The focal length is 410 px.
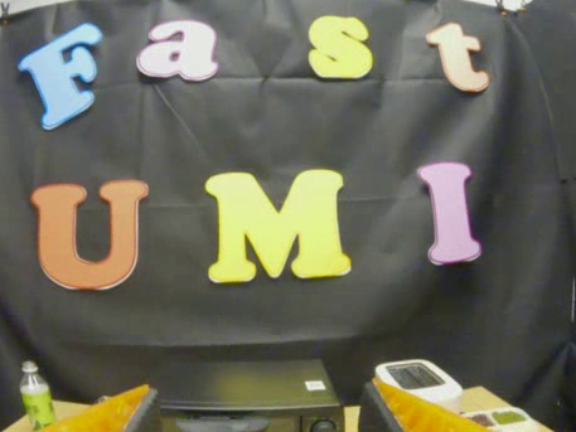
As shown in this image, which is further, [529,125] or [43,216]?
[529,125]

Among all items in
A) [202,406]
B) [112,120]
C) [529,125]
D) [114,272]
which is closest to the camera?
[202,406]

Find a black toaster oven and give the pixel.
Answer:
(251,421)

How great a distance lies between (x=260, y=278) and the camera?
99.1 centimetres

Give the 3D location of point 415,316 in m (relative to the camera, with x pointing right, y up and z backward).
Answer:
(0.335, -0.296, -1.011)

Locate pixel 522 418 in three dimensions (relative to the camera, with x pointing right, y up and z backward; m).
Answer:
(0.493, -0.463, -0.646)

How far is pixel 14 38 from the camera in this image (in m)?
1.032

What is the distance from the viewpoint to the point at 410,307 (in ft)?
3.300

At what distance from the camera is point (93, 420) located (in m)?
0.102

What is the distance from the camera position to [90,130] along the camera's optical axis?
1024mm

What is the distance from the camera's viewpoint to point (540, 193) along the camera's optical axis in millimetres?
1098

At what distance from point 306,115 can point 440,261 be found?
0.577 m

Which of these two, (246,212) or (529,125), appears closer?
(246,212)

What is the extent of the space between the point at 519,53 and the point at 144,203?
1.364 m

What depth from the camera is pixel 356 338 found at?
0.971 m

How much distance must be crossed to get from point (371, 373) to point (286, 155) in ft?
2.259

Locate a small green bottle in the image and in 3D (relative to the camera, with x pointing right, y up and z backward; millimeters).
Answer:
(35,394), at (-471, -381, -598)

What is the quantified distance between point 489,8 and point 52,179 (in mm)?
1634

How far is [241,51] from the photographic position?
112.1 centimetres
